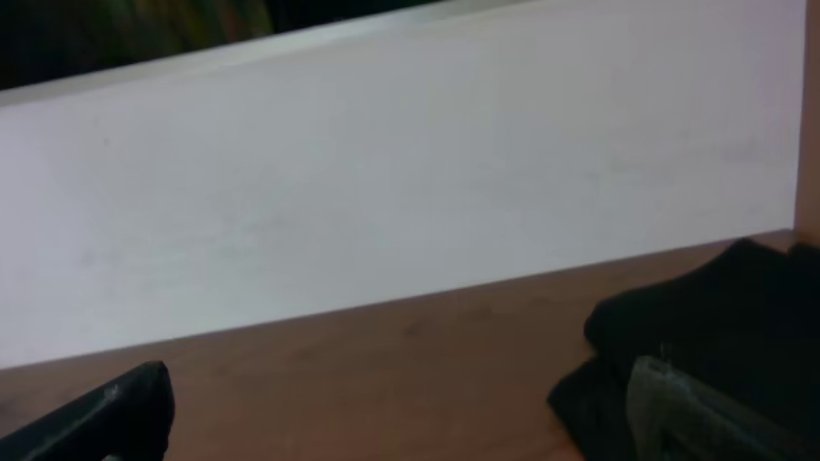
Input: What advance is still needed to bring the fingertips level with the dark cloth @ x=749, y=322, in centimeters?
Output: 23.1 cm
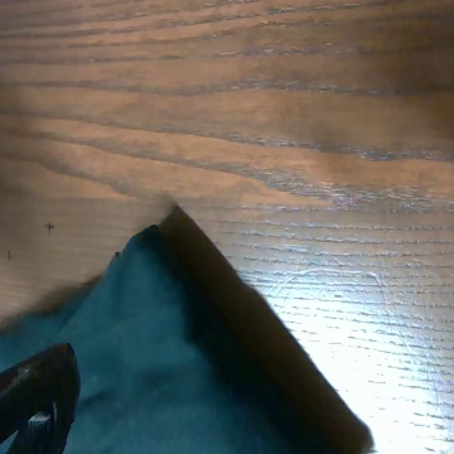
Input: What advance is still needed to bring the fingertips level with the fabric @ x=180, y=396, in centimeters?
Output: 6.3 cm
